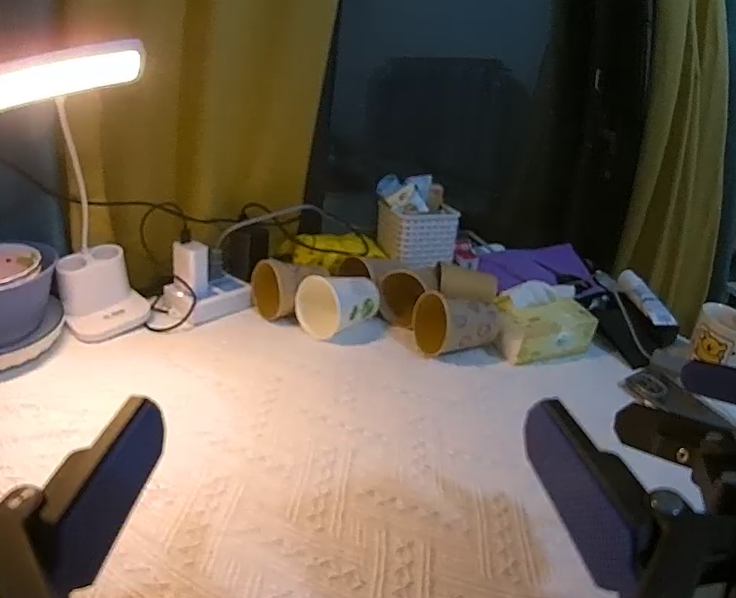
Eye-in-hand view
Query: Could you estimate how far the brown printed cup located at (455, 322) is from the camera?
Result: 49.2 centimetres
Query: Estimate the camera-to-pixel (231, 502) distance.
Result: 30.0 centimetres
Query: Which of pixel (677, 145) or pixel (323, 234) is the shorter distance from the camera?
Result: pixel (323, 234)
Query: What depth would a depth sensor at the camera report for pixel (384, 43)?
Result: 74.7 centimetres
